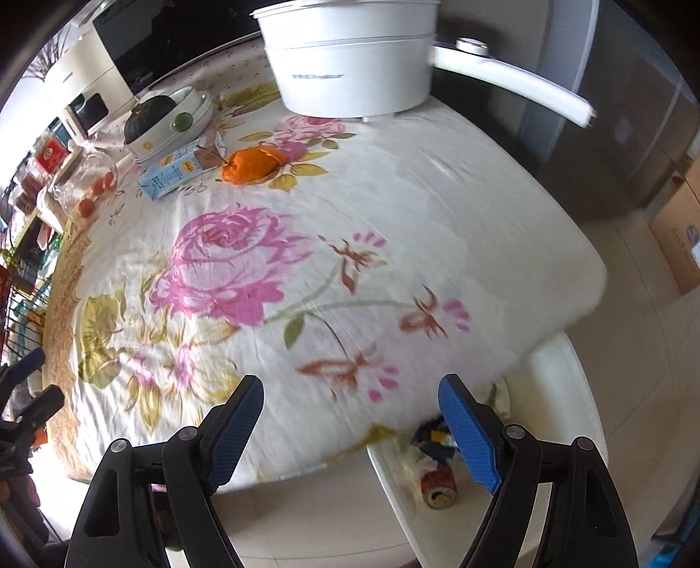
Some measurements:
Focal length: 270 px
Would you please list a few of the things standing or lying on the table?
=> White pot, small carton, crumpled orange item, bowls, clear jar
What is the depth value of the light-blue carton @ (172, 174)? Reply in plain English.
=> The distance from the camera to the light-blue carton @ (172, 174) comes out to 25.4cm.
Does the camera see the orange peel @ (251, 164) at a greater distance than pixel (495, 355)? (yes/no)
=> yes
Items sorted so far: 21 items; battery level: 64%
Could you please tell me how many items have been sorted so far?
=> 21 items
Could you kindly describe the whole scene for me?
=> A table with a floral cloth fills most of the view, with a white long-handled pot at the far side and several small items to the left. Below the near edge is a white bin with rubbish in it, standing on a tiled floor. Black and blue gripper fingers reach in from the bottom of the picture.
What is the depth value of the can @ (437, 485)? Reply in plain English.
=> The depth of the can @ (437, 485) is 32.3cm.
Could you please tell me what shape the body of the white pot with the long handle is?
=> It is round, with sides like a short cylinder.
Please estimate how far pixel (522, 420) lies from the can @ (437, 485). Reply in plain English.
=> The segment joining pixel (522, 420) and the can @ (437, 485) has a length of 15.8cm.
